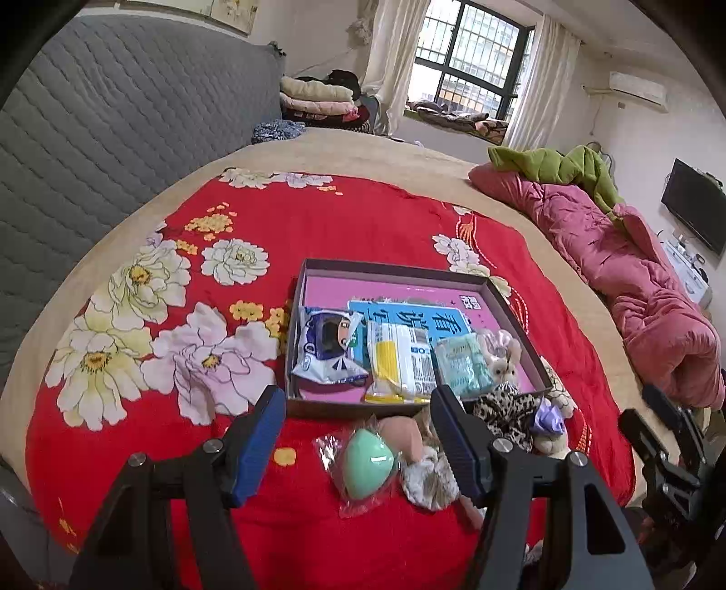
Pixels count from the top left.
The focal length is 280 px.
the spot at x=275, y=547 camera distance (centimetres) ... 15.5
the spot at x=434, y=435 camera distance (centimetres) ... 23.4
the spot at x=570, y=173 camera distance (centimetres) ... 78.5
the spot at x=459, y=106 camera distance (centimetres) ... 266.6
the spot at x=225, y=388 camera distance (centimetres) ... 22.9
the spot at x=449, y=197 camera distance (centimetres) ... 83.0
